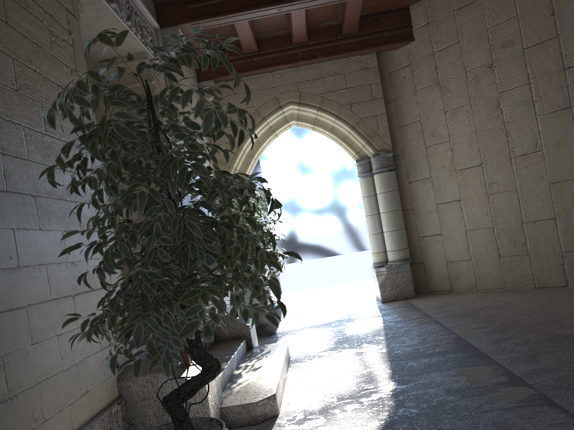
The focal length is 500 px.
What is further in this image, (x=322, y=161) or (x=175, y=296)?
(x=322, y=161)

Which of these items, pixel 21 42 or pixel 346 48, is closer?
pixel 21 42

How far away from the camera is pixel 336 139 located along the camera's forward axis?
6.09m

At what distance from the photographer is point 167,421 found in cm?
233

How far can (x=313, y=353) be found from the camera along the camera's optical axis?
388 cm

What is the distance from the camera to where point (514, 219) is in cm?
512

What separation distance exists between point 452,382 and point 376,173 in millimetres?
3585

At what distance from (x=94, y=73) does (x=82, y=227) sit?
102cm

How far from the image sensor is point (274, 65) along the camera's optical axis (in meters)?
5.80

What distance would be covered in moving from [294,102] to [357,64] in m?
0.87

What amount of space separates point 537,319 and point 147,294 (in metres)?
3.30

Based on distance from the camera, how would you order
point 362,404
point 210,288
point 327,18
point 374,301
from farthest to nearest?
point 374,301 > point 327,18 > point 362,404 > point 210,288

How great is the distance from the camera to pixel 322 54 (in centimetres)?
578

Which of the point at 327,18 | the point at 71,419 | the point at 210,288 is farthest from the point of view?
the point at 327,18

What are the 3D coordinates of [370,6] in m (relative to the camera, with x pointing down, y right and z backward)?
(-2.58, 0.93, -5.55)

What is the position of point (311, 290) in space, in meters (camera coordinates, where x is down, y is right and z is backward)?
(0.92, 0.43, -8.64)

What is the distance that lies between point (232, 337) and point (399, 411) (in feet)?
5.97

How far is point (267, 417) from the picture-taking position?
8.39ft

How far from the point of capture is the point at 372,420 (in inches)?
91.3

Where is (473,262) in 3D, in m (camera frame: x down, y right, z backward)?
(0.27, 2.07, -5.51)

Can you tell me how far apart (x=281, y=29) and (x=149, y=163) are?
460 cm

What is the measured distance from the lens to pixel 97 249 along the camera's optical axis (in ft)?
4.70

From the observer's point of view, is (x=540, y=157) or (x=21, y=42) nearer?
(x=21, y=42)
